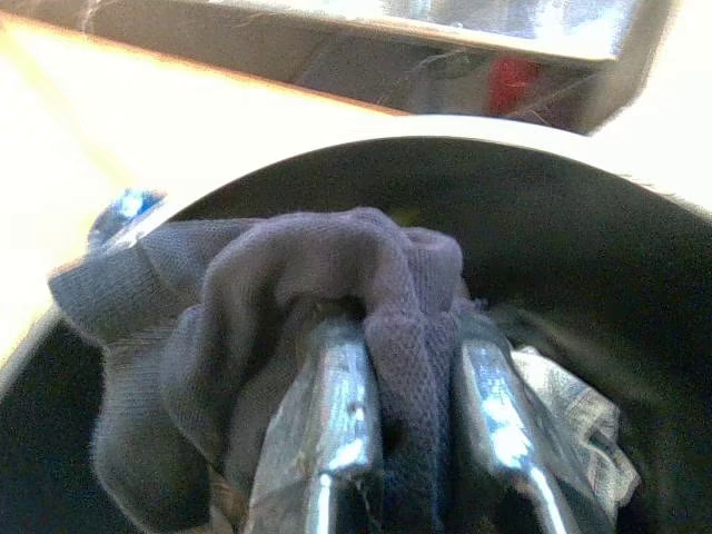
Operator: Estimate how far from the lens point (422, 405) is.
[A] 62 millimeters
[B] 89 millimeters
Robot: [A]
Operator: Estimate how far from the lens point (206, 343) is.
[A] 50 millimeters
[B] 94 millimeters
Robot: [B]
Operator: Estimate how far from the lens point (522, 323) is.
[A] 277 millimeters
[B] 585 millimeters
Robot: [A]
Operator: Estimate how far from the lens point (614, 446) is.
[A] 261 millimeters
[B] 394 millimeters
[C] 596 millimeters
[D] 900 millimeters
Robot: [A]
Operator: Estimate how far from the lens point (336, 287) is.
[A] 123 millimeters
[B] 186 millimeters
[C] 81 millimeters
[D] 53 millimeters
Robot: [C]
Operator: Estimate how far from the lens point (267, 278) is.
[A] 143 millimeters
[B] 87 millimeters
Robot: [B]
